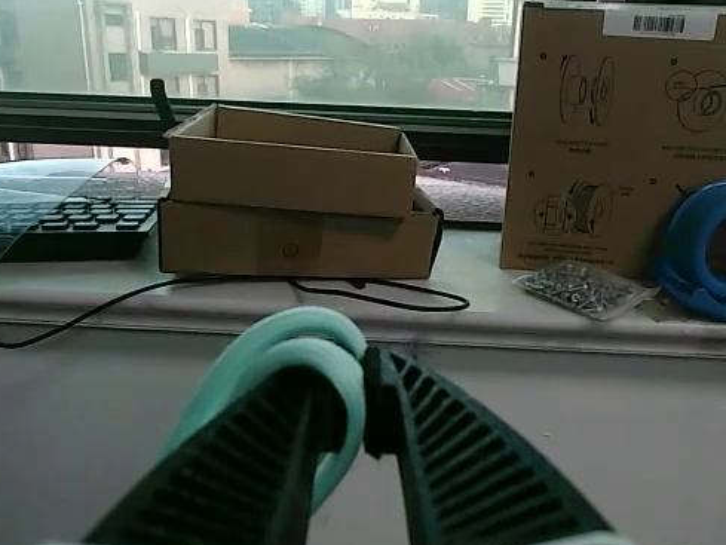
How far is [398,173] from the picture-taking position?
1.481ft

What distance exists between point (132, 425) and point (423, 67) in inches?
20.86

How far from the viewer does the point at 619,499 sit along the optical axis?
474 mm

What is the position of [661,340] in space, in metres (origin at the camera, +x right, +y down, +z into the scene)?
(0.197, 0.045, 0.439)

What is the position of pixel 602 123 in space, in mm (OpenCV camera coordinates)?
(160, -99, 442)

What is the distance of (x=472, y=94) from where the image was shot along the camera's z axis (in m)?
0.809

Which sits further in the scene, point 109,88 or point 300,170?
point 109,88

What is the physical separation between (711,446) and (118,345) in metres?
0.409

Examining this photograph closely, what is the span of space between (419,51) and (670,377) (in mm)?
503

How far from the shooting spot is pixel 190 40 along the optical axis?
0.799 meters

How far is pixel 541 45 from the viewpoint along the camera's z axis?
0.426 meters

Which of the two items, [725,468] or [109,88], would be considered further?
[109,88]

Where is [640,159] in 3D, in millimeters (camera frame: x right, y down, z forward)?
(188, -77, 449)

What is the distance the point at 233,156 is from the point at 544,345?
23.8 centimetres

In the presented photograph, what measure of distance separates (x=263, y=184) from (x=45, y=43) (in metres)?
0.514

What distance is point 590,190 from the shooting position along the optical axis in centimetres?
46.0

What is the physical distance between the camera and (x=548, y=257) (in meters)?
0.485

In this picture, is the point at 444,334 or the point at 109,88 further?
the point at 109,88

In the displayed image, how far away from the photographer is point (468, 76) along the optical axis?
0.801 meters

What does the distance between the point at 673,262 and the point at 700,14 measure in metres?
0.162

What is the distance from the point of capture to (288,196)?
45.4 cm
